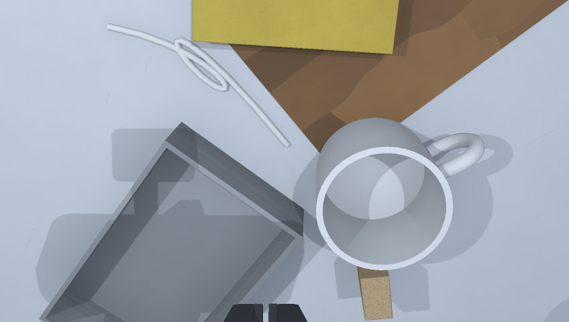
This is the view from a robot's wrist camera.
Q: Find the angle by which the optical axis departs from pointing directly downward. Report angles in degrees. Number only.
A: 20
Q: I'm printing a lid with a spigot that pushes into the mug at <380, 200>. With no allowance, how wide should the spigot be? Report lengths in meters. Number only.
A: 0.076
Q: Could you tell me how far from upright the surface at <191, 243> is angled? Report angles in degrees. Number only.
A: 90
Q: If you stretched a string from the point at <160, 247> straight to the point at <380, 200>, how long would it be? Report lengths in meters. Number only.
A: 0.177
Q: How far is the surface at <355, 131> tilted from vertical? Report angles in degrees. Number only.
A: 0
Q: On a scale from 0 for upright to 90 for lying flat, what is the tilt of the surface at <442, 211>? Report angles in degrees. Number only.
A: 1
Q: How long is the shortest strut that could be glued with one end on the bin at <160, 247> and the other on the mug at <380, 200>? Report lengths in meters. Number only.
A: 0.018
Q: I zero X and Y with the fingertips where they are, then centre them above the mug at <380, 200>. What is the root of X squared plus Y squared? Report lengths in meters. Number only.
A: 0.096
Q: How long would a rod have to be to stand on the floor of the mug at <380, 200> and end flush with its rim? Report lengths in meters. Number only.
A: 0.066
